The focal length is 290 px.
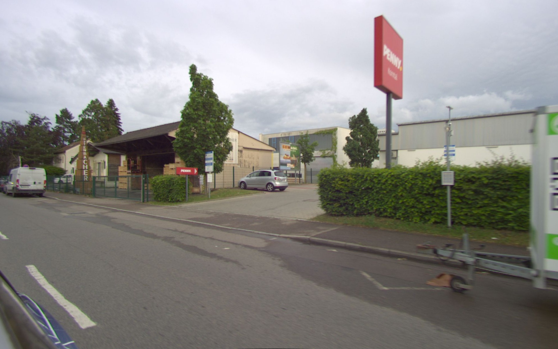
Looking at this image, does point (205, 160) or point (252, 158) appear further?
point (252, 158)

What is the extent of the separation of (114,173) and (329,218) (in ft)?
134

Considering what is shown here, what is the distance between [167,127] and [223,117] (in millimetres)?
15122

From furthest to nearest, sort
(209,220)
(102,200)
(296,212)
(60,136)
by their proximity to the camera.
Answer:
(60,136) > (102,200) > (296,212) > (209,220)

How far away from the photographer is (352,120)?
4328 cm

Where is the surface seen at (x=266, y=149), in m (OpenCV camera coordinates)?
(-0.95, -2.77, 34.37)

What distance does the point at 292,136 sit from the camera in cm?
5568

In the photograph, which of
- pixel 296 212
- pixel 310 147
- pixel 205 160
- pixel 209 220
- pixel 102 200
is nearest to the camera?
pixel 209 220

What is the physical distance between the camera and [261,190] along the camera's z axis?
70.1ft

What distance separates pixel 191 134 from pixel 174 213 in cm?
570

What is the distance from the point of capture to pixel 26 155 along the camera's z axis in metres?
60.9

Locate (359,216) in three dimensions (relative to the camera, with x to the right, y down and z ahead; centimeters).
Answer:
(286, 141, 973)

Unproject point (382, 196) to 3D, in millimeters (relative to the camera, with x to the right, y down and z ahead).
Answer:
(3347, 681, 8998)

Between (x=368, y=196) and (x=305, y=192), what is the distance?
13.4 m

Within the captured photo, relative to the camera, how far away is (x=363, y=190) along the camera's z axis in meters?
9.38

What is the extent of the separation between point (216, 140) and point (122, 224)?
8.72 meters

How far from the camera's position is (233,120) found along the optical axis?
1912cm

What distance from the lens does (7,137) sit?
63.6m

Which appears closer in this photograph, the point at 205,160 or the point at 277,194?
the point at 205,160

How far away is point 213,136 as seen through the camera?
18.5 metres

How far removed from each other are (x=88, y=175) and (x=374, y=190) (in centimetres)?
2878

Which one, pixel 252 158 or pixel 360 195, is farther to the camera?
pixel 252 158

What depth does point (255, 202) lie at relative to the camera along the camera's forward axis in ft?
54.1
